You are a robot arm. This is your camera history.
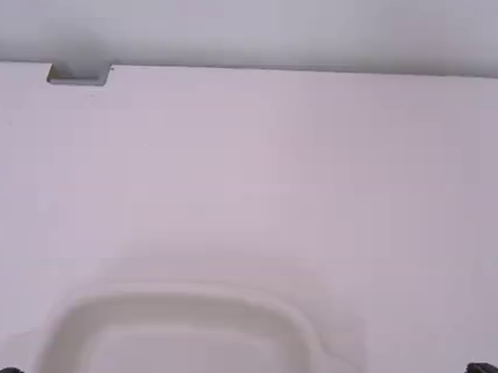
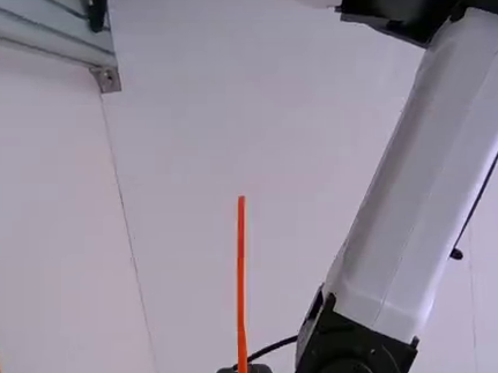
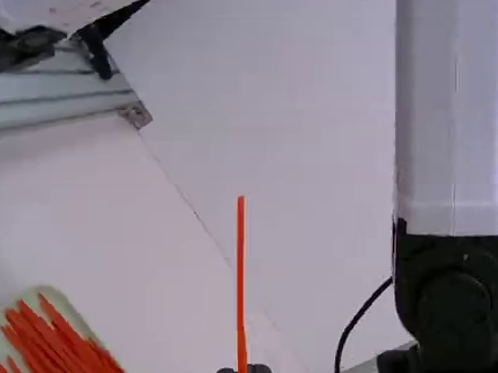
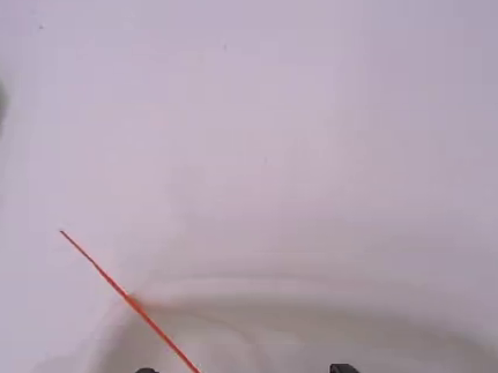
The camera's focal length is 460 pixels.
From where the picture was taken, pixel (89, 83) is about 30.2 centimeters away.
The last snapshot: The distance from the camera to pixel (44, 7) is 33.7 centimeters.
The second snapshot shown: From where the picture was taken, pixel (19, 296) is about 49.2 centimeters away.
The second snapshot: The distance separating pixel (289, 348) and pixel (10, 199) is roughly 56.4 centimeters.
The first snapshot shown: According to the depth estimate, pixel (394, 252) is 36.9 centimeters from the camera.
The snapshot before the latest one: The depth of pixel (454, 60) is 22.5 centimeters.
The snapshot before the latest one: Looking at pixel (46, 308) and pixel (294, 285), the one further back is pixel (294, 285).
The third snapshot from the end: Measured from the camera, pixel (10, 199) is 50.3 centimeters away.
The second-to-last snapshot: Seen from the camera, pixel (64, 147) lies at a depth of 61.2 centimeters.
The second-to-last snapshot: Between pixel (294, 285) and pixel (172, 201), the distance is 27.9 centimeters.
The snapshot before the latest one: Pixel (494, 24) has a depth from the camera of 21.9 centimeters.
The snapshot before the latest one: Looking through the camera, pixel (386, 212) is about 79.3 centimeters away.
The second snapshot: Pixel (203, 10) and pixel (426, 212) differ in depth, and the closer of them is pixel (426, 212).
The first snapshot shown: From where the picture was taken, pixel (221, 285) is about 35.6 centimeters away.
